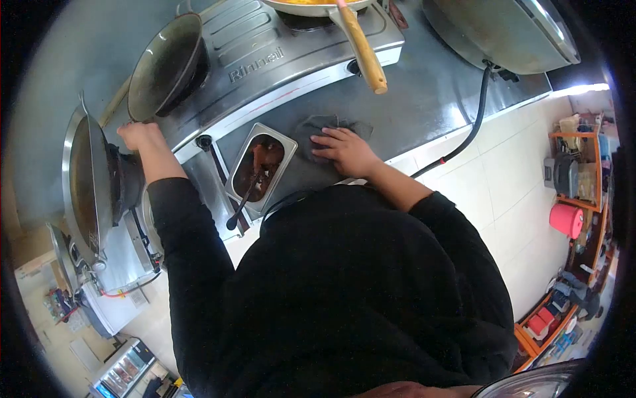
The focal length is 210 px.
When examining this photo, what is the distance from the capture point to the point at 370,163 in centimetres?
41.0

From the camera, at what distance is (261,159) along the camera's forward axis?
1.559 ft

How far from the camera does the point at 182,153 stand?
464 mm

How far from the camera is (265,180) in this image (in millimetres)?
530

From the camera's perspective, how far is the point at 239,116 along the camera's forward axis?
0.445 meters

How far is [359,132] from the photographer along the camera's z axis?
476 mm

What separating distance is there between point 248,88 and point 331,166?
26.5 cm

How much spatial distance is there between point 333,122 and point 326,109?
3.9 cm

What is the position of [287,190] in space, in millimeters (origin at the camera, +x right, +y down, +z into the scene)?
(-62, -17, 490)

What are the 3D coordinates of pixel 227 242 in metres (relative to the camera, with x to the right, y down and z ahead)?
(-0.251, 0.130, 0.554)

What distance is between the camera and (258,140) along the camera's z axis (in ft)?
1.562

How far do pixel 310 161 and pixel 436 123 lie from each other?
36.4 centimetres

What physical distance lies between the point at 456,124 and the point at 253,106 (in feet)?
1.792

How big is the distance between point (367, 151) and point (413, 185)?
0.407 feet

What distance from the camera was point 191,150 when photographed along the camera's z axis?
48.9cm

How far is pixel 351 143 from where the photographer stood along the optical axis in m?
0.434

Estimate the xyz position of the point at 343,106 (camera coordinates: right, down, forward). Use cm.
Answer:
(7.6, -23.2, 48.0)
